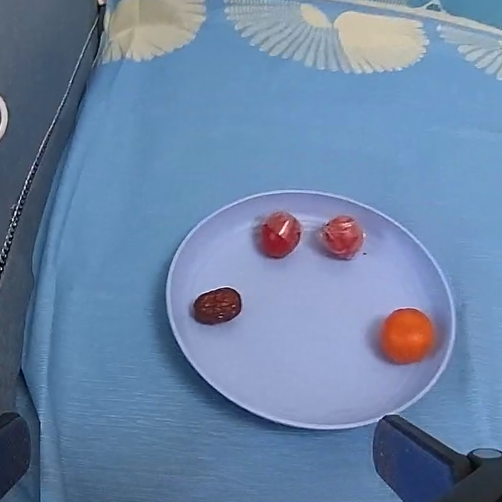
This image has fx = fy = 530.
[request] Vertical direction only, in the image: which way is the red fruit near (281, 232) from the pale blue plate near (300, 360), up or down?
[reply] up
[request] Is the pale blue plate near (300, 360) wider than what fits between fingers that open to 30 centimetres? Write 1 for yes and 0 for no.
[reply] 0
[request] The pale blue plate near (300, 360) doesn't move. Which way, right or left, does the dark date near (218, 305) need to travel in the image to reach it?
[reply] right
